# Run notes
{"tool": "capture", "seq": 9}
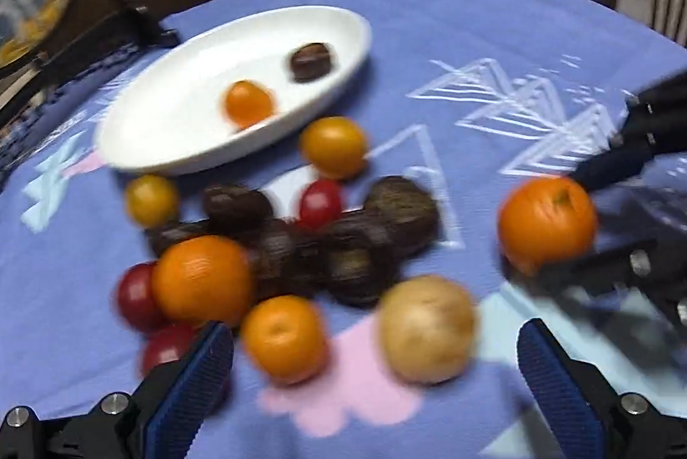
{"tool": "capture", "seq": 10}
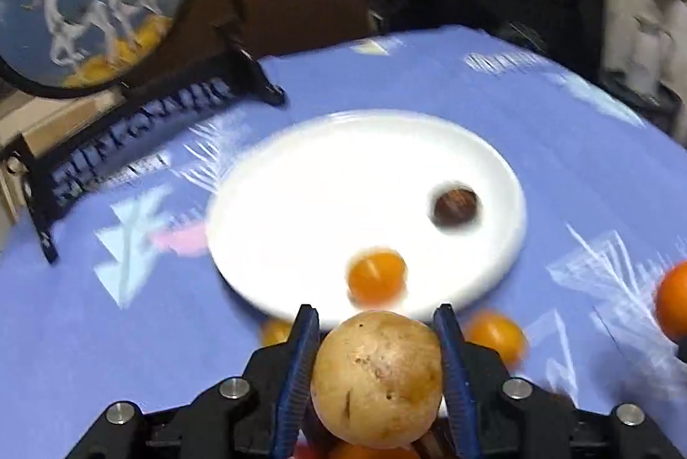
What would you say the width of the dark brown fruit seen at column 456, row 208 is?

37 millimeters

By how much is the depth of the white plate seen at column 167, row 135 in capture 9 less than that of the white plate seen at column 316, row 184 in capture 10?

70 millimeters

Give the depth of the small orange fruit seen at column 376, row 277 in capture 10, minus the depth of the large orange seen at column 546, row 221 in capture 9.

98 millimeters

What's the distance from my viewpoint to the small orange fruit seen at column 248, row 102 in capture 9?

248 millimeters

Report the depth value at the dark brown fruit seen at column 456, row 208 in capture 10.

294 millimeters

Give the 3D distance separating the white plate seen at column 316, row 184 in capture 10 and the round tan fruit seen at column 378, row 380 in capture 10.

284 millimeters

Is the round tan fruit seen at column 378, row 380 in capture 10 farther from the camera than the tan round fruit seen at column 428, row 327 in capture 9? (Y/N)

N

